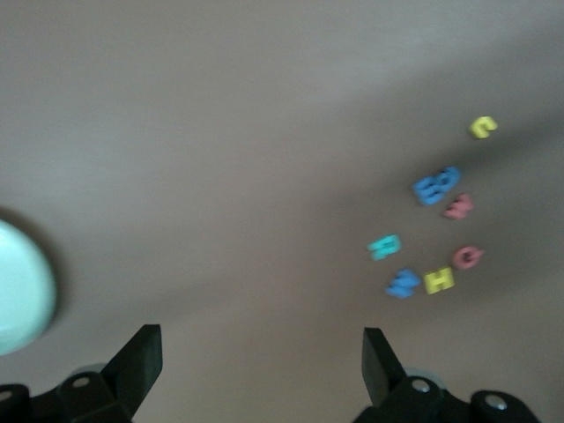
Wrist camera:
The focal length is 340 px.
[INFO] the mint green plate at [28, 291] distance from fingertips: 44 centimeters
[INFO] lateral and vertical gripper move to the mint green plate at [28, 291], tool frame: 33 centimeters left; 6 centimeters down
